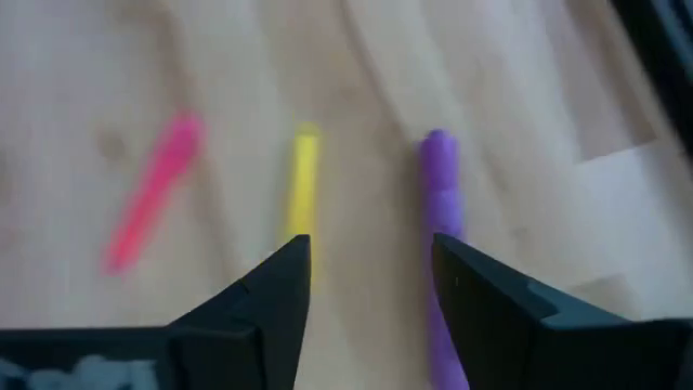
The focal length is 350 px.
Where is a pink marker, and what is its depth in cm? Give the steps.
Location: (177, 150)
Edge pixels: (107, 268), (194, 117)
Size in the image = √((194 − 107)² + (268 − 117)²) = 174 px
Actual size ≈ 8.8 cm
Distance from the camera = focal length × actual size / size in the image = 350 × 8.8 / 174 = 17.7 cm
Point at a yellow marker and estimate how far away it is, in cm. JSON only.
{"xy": [306, 142], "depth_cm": 17.8}
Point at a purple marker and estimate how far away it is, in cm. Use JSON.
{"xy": [439, 145], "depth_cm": 16.7}
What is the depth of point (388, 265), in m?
0.168
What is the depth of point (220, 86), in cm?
18.7
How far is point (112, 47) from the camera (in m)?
0.194
